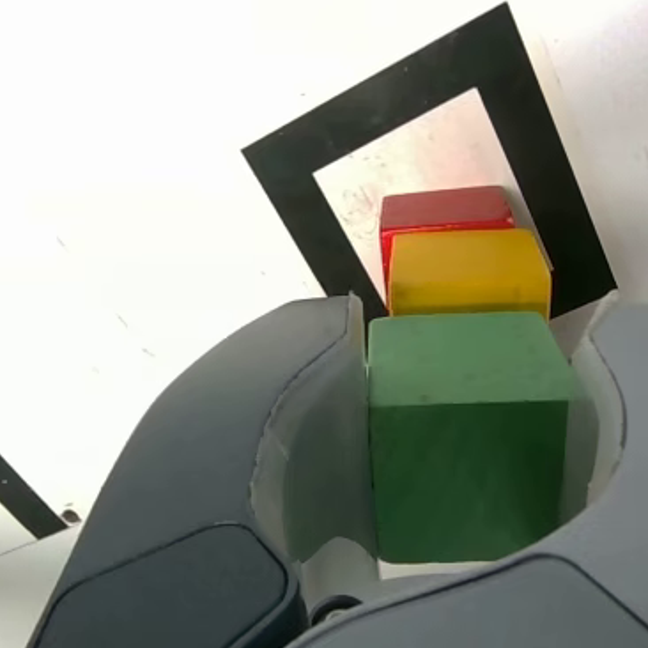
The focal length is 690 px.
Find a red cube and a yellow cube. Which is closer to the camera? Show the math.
Red cube: pixel (477, 208), depth ~ 21.6 cm
Yellow cube: pixel (507, 259), depth ~ 17.1 cm
Compare the depths: 17.1 < 21.6
Closer to the camera: yellow cube
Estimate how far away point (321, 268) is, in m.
0.255
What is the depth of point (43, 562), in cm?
34.0
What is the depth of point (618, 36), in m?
0.212
